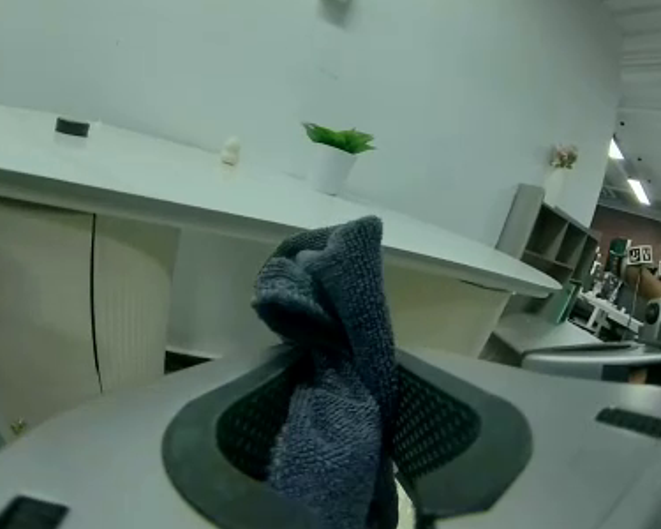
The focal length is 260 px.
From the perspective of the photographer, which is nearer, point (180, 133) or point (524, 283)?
point (524, 283)

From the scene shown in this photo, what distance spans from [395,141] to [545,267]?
1.061 metres

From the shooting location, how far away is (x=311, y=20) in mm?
524

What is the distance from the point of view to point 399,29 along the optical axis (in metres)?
0.587

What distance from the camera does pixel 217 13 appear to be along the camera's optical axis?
0.458m

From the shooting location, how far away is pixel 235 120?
1.961 ft

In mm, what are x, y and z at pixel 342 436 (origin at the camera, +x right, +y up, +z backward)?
(3, -55, -80)

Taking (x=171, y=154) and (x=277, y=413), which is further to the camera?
(x=171, y=154)

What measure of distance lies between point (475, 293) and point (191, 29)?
0.874 meters

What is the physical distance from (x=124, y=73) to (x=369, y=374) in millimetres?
819

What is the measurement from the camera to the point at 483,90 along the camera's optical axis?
0.742 m

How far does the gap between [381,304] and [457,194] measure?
95.1 cm

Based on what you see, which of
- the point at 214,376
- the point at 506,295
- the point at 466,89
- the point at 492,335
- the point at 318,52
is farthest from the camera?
the point at 492,335

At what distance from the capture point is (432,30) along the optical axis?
609 millimetres

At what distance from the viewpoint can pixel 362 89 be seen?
0.644m

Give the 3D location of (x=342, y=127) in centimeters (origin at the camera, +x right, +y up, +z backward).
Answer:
(3.3, 38.3, -68.0)

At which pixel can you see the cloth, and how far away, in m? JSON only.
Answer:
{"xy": [328, 367], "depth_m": 0.091}

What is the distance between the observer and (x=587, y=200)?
3.961 ft
